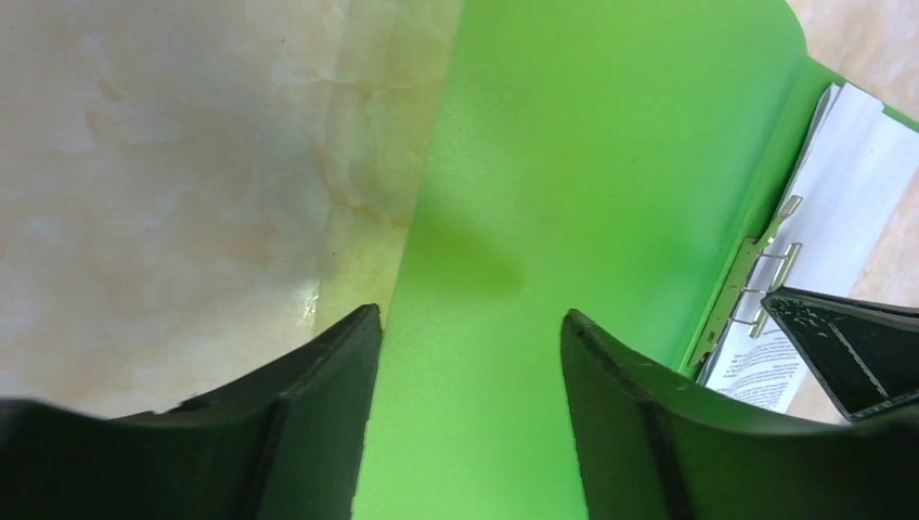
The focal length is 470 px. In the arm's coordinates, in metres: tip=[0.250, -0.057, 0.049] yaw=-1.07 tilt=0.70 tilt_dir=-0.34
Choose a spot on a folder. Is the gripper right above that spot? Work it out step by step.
Folder: at (626, 111)
Spot straight below the gripper: (413, 275)
Error right in the image ~ 0.103 m
Error up in the image ~ 0.055 m
Image right, in the arm's axes = (cos(yaw), sin(yaw)) = (cos(-1.07), sin(-1.07)) = (0.480, -0.877)
Image up, in the arm's axes = (-sin(yaw), cos(yaw)) = (0.877, 0.480)
Move = error right * image right + error up * image up = 0.103 * (0.480, -0.877) + 0.055 * (0.877, 0.480) = (0.098, -0.064) m
Goal = tip + move = (0.250, -0.057) + (0.098, -0.064) = (0.348, -0.121) m
Distance to move = sqrt(0.098**2 + (-0.064)**2) = 0.117 m
Lined up (within 0.02 m)? 0.117 >= 0.02, so no
